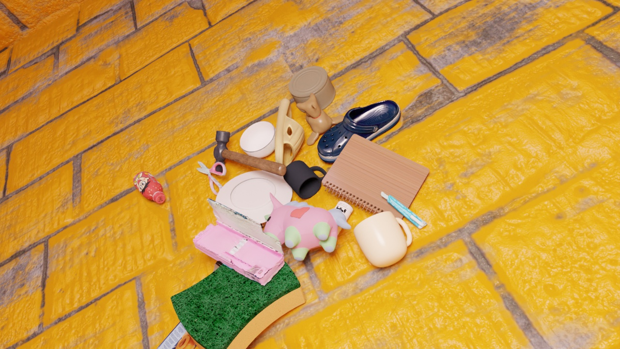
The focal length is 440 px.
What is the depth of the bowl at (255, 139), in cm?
130.0
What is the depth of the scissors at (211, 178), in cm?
132.4
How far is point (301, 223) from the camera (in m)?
0.964
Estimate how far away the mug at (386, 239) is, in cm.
96.3
